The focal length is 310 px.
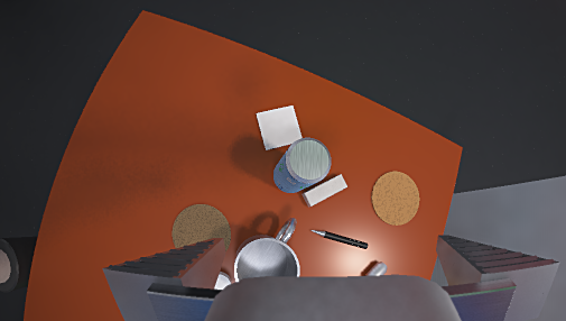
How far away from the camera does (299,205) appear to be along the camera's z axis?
0.475 meters

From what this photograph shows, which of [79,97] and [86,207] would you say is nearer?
[86,207]

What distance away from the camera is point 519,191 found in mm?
580

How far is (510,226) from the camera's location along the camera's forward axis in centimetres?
57.0

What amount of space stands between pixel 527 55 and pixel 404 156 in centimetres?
184.8

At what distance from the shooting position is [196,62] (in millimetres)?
494

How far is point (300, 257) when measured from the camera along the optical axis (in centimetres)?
46.0

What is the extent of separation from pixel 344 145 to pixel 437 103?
1062 millimetres

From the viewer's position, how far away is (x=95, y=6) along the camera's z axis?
1.182m

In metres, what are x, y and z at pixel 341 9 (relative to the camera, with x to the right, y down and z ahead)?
(0.250, -0.712, 1.348)

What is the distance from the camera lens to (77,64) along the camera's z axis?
3.694 ft

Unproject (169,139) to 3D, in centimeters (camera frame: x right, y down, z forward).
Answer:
(-17.5, -3.3, 46.5)

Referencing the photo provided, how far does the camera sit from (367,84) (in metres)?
1.290

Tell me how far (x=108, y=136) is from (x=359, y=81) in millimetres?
1070

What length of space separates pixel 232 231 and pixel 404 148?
1.045 ft

